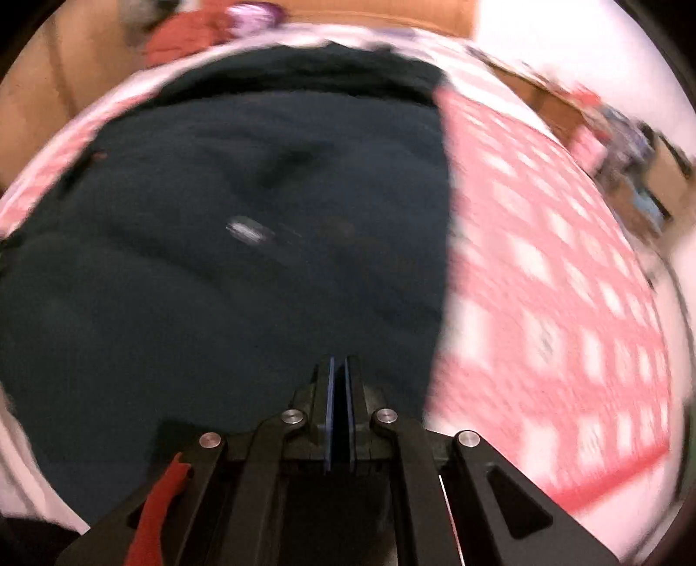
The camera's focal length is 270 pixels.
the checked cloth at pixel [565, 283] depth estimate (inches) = 7.4
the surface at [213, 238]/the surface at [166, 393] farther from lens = surface at [213, 238]
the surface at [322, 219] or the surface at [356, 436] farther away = surface at [322, 219]
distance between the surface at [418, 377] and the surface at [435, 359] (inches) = 0.6
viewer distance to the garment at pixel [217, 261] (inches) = 5.6
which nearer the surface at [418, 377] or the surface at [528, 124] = surface at [418, 377]
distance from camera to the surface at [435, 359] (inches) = 5.3
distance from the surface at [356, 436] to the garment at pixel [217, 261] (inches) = 4.8
